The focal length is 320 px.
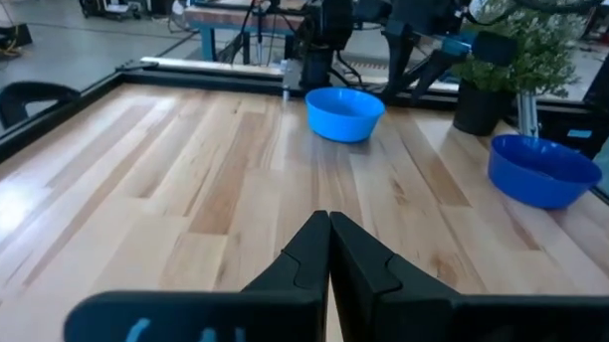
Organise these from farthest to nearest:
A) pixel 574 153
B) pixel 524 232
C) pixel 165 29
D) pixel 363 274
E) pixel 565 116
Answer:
pixel 165 29, pixel 565 116, pixel 574 153, pixel 524 232, pixel 363 274

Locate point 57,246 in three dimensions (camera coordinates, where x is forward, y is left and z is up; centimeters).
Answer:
(28.1, 21.8, -6.6)

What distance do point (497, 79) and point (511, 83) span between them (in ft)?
0.074

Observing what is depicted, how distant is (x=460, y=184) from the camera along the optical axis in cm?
42.0

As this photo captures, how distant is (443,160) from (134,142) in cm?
43.7

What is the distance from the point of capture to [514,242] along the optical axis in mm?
335

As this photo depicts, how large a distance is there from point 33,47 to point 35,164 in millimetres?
4412

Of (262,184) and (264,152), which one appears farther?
(264,152)

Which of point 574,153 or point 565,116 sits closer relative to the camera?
point 574,153

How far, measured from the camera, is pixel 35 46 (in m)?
3.616

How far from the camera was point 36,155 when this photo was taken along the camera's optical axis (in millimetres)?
393

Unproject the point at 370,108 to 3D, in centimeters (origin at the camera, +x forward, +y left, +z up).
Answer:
(52.1, -10.7, 10.0)

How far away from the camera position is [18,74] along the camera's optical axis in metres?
2.854

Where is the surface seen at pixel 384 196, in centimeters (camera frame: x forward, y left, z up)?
(38.5, -9.6, -3.0)

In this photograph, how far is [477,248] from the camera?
0.323 m

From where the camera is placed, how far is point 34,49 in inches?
138.05

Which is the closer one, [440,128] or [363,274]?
[363,274]

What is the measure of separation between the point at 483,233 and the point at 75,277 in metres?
0.386

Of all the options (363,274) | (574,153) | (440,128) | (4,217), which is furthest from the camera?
(440,128)

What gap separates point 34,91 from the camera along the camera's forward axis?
0.467 m

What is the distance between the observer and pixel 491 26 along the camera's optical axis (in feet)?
1.481

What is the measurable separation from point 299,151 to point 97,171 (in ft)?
0.824

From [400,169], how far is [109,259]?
35.0cm
